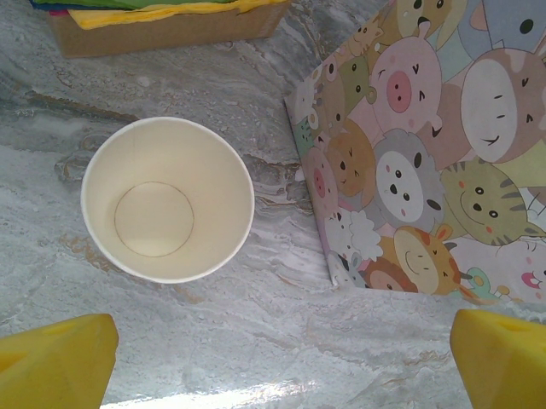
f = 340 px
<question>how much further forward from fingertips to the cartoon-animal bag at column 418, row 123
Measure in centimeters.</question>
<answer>Roughly 14 centimeters ahead of the tips.</answer>
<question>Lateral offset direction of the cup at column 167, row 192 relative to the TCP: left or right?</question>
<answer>The answer is left.</answer>
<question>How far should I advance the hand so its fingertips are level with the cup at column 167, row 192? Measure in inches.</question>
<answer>7 inches in the pointing direction.</answer>
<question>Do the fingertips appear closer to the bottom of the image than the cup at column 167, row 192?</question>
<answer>Yes.</answer>
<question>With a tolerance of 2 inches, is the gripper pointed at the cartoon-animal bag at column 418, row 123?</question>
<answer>No</answer>
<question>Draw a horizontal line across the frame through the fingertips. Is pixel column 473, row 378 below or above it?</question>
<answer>In the frame, pixel column 473, row 378 is below the fingertips.</answer>
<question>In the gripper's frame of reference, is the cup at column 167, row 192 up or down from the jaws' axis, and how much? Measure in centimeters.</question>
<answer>You'd move 4 centimeters down.</answer>
